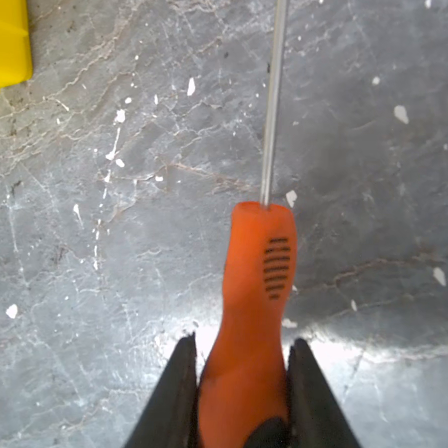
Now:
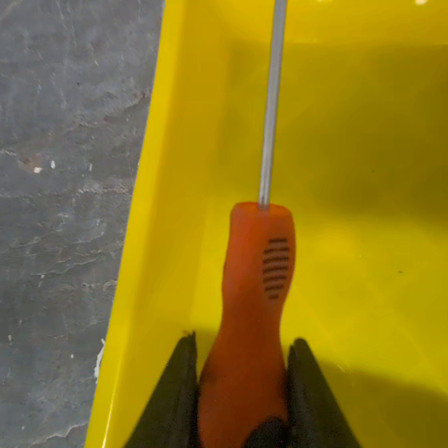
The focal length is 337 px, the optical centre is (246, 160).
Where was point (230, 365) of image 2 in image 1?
on the gripper
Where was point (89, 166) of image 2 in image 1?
out of view
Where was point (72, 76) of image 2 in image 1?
out of view
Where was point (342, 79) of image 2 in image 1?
out of view
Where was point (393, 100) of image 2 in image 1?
out of view
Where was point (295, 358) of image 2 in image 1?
on the gripper
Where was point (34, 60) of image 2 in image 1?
out of view
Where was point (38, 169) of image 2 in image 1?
out of view
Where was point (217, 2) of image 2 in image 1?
out of view
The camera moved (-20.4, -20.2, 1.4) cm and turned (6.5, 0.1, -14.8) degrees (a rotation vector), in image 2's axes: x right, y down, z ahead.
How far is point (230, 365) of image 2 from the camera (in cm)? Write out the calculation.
In image 1: it moves with the camera, so can't triangulate
Estimated depth ≈ 7.3 cm
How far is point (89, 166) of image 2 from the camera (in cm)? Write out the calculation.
In image 1: out of view, so can't triangulate
Estimated depth ≈ 24.2 cm
